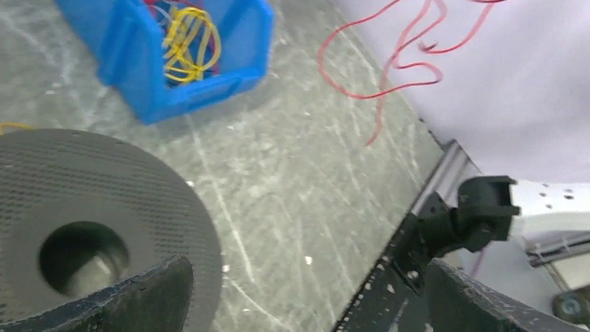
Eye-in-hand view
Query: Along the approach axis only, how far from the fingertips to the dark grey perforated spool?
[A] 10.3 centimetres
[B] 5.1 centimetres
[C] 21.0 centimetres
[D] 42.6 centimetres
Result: A
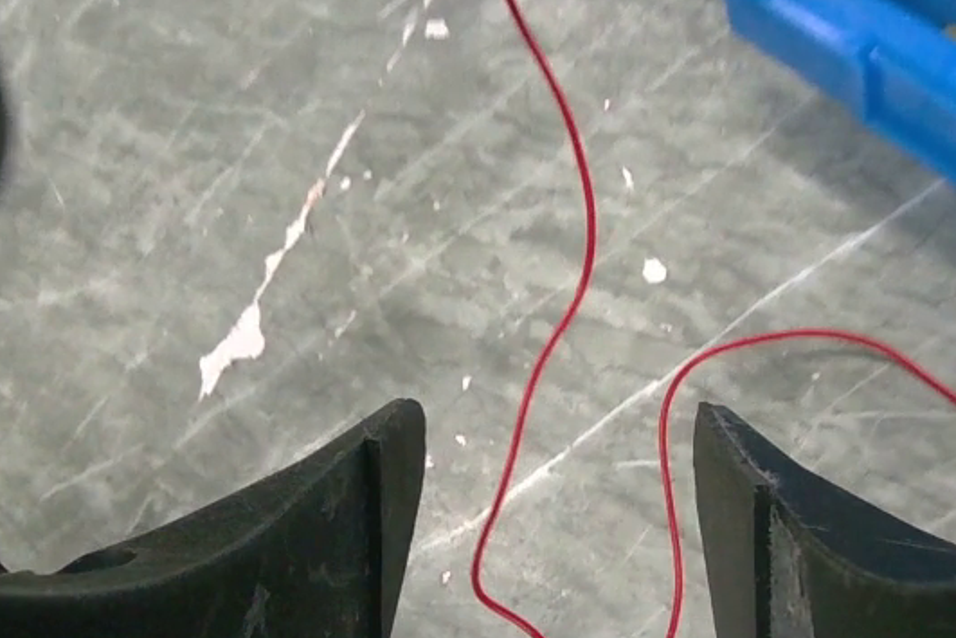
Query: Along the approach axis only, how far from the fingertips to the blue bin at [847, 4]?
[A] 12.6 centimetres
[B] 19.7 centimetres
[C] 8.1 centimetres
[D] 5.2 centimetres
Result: C
